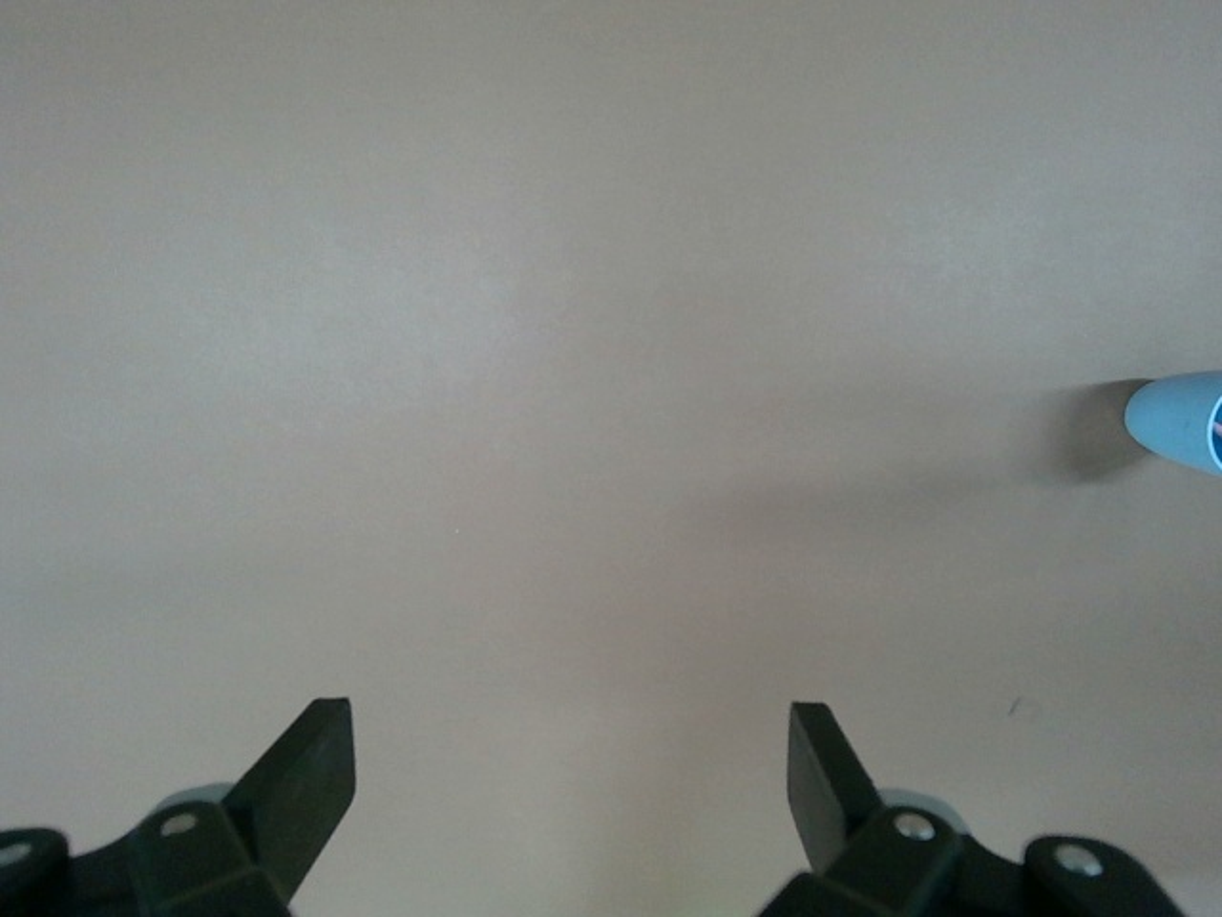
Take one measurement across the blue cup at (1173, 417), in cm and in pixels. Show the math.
Real size ≈ 6.2 cm
Edges: (1173, 377), (1173, 459)
Size in the image = 459 - 377 = 82 px
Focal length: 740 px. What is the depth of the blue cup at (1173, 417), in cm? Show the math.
Depth = focal length × real size / size in the image = 740 × 6.2 / 82 = 56.0 cm
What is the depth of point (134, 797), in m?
0.655
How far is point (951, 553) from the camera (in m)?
0.607
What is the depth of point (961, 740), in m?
0.633
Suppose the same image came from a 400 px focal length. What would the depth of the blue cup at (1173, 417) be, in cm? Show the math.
Depth = focal length × real size / size in the image = 400 × 6.2 / 82 = 30.2 cm
